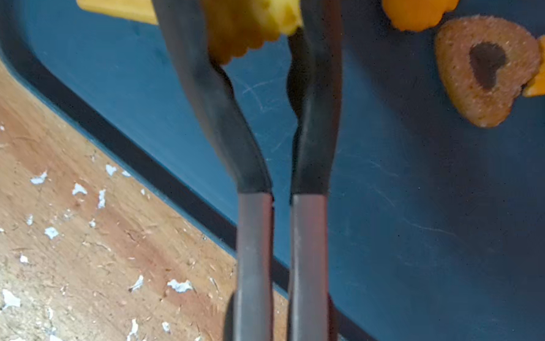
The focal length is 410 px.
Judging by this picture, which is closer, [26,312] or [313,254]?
[313,254]

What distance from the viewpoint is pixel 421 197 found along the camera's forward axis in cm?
20.9

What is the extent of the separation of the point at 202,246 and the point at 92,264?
0.172 ft

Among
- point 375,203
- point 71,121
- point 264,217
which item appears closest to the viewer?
point 264,217

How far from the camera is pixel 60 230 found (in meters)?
0.196

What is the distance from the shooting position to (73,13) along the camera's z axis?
0.636 ft

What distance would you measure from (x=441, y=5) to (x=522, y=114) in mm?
71

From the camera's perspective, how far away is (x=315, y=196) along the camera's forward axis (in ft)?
0.273

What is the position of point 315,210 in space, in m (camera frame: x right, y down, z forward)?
(0.009, 0.008, 0.083)

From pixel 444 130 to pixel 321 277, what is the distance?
15.6 centimetres

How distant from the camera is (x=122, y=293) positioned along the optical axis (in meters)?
0.198

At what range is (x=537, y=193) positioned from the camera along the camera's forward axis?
0.708 feet

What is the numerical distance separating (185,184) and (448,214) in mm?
134

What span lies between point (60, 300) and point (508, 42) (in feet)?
0.802

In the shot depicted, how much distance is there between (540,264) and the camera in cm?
21.6

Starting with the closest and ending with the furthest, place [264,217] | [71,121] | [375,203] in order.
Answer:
[264,217] → [71,121] → [375,203]

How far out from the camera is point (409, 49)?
0.208 m

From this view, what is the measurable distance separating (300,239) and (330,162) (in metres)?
0.016

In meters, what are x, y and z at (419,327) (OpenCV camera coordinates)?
(0.077, 0.077, 0.210)

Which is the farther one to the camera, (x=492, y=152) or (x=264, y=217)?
(x=492, y=152)

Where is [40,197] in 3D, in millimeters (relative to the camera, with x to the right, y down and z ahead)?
(-109, 13, 195)

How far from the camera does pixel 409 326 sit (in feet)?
0.687

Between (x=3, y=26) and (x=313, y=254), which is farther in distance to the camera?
(x=3, y=26)
